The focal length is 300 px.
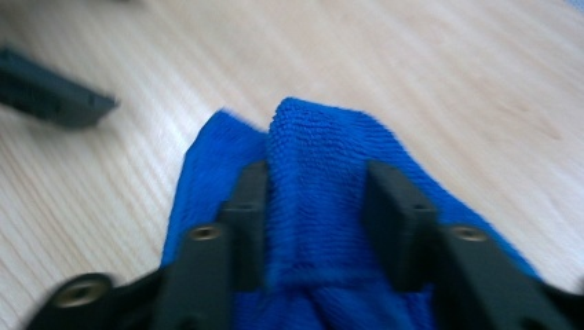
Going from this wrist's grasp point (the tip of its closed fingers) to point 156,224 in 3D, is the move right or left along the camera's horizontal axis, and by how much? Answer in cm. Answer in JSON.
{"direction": "left", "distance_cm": 6.3}

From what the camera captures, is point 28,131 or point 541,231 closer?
point 28,131

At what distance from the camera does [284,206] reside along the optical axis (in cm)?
9.5

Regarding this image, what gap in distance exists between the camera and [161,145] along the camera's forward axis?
0.448 ft

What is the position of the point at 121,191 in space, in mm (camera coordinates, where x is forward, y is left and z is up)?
(123, 70, -11)

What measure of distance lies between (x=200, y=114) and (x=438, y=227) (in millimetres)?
119

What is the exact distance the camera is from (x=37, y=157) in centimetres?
12.3

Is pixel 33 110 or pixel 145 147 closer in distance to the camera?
pixel 33 110

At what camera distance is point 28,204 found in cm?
11.4

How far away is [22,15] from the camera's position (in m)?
0.158

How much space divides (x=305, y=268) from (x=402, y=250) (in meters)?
0.037

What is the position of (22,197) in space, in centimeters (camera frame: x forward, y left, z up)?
(11.5, 10.4, -1.3)

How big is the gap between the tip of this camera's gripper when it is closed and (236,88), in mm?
78

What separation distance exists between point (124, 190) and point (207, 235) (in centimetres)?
7.7

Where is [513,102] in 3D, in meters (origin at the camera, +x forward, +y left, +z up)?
(0.200, -0.149, 0.042)

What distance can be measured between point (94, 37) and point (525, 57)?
0.973ft

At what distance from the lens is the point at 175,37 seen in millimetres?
171

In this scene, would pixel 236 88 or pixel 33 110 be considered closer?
pixel 33 110

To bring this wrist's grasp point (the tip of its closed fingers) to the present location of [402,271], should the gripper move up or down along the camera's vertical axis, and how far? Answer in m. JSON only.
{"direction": "down", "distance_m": 0.019}

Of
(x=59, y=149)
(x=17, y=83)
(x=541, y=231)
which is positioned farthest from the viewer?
(x=541, y=231)

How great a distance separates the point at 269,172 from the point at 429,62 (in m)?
0.164

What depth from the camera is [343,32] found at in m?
0.202

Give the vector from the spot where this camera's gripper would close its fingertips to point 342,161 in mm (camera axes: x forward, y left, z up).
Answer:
(-5, -9, 8)

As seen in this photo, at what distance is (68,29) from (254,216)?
16.6cm

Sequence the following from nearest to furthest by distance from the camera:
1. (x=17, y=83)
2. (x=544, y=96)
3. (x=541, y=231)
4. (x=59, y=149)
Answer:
1. (x=17, y=83)
2. (x=59, y=149)
3. (x=541, y=231)
4. (x=544, y=96)

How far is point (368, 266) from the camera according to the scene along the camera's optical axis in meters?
0.100

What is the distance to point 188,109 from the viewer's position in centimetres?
14.9
